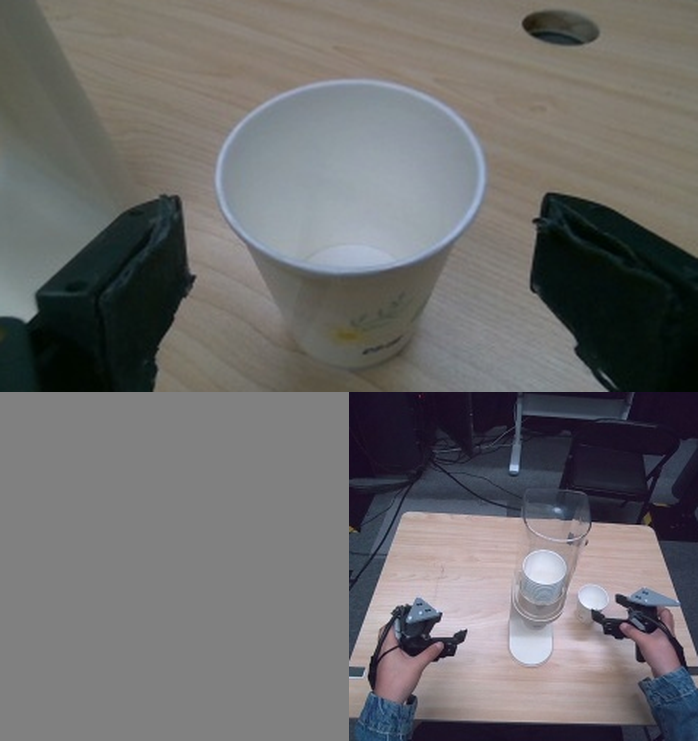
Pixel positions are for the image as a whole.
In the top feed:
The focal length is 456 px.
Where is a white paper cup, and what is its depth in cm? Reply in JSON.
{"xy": [352, 214], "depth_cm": 17.7}
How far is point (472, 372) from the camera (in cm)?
16.2
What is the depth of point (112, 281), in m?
0.068
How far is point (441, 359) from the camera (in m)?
0.165
